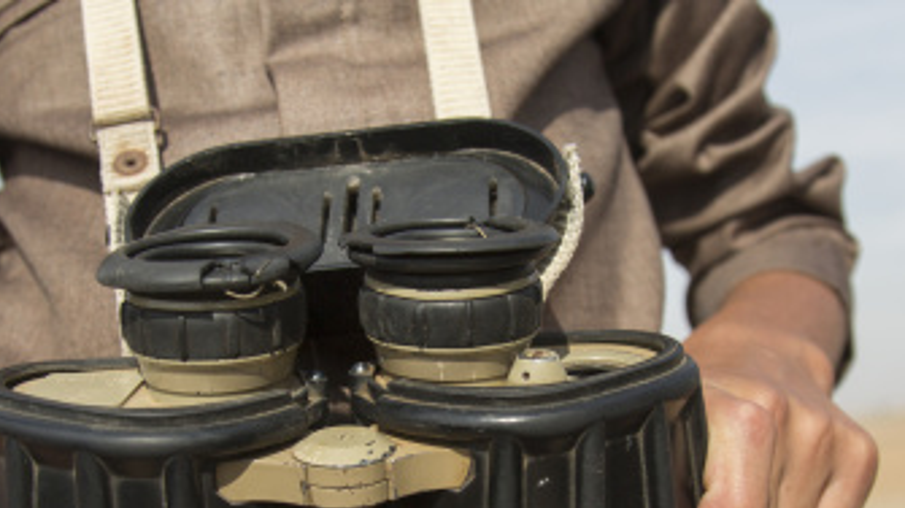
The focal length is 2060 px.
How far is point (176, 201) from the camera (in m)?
0.644
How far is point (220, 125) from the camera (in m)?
0.682
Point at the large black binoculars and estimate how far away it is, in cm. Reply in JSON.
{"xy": [341, 474], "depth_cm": 55.5}
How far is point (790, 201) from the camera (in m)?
0.804
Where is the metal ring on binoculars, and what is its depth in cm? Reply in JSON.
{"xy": [212, 260], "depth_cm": 55.8}
